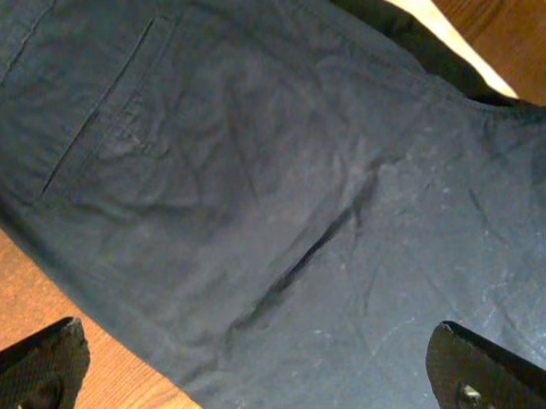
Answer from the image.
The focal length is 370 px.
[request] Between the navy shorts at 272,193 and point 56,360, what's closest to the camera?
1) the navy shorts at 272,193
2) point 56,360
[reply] 2)
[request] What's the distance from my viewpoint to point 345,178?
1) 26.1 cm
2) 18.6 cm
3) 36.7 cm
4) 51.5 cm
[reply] 1)
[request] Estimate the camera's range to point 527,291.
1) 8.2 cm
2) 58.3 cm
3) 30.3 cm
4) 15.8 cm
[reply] 3)
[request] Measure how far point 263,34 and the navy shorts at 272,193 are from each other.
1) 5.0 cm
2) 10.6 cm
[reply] 2)
